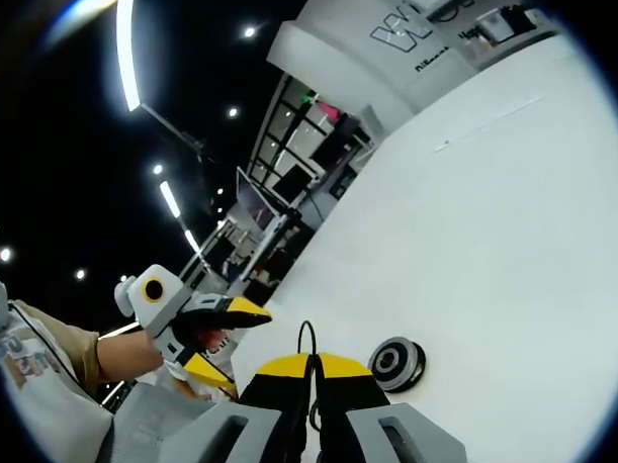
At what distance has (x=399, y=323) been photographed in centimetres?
16.8

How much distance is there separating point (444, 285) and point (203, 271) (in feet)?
15.907

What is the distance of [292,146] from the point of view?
372.3cm

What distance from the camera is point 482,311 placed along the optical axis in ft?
0.342

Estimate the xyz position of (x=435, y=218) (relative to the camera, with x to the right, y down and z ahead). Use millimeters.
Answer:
(156, -18, 232)

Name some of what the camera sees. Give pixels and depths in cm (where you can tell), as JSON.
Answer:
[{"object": "ring", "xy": [304, 337]}, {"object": "wheel", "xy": [394, 362], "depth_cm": 11.8}]

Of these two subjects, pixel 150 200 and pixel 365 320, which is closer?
pixel 365 320

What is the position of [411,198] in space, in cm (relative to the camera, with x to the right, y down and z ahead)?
(16.9, -5.7, 32.4)

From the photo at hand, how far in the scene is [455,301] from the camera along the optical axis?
0.434ft

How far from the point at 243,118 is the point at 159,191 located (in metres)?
1.696

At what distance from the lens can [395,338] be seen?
0.445 feet

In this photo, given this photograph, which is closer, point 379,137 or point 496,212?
point 496,212

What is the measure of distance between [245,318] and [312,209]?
1.954 m

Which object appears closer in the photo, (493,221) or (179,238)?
(493,221)

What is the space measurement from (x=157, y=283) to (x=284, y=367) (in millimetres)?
204

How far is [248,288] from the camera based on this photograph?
345.1 cm

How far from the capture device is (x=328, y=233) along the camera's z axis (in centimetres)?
59.8

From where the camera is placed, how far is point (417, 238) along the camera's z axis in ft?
0.782
